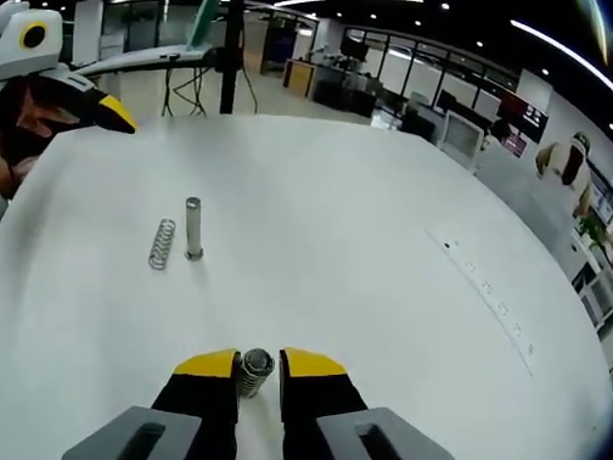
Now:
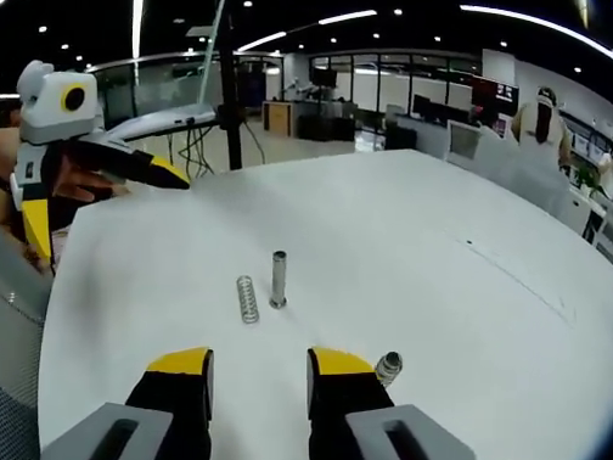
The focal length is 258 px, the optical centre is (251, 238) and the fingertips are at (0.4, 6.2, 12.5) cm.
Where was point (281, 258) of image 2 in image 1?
[195, 206]
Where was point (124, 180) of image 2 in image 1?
[76, 118]
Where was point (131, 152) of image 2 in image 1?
[86, 90]
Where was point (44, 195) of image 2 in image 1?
out of view
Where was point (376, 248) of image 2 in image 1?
[333, 224]
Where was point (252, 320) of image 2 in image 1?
[160, 267]
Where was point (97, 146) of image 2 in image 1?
[57, 82]
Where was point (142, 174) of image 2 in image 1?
[91, 113]
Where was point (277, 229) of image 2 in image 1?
[232, 180]
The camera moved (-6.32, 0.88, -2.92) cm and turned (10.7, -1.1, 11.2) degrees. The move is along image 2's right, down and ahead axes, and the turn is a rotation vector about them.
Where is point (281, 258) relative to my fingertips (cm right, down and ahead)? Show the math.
Match in image 1: (195, 206)
Lens distortion: small
With the camera's turn undone = (195, 206) rotated by (-10.7, 1.1, -11.2) degrees = (200, 265)
Shift in x = 200 - 281 = -81 px
Pixels from centre = 200 - 251 = -51 px
Depth = (focal length * move right - pixels from centre * move ahead) / shift = (258 * (-6.32) - (-51) * (-2.92)) / (-81) = (-1630.56 - 148.92) / (-81) = -1779.48 / (-81) = 22.0 cm
Right of the camera = (x - centre x) * depth / focal length = (281 - 251) * 22.0 / 258 = 2.6 cm
Down from the camera = (y - centre y) * depth / focal length = (258 - 238) * 22.0 / 258 = 1.7 cm
Offset = (right, down, depth) - fingertips = (2.6, 1.7, 22.0) - (0.4, 6.2, 12.5) = (2.2, -4.5, 9.5) cm
Is that point where the fingertips would close? no
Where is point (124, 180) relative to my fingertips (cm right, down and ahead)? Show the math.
Match in image 1: (76, 118)
Lens distortion: too large to triangulate
Depth ~ 24.1 cm
Right of the camera ~ -13.2 cm
Down from the camera ~ -6.0 cm
Offset = (right, down, depth) - fingertips = (-13.2, -6.0, 24.1) - (0.4, 6.2, 12.5) = (-13.6, -12.2, 11.6) cm
Is that point where the fingertips would close? no
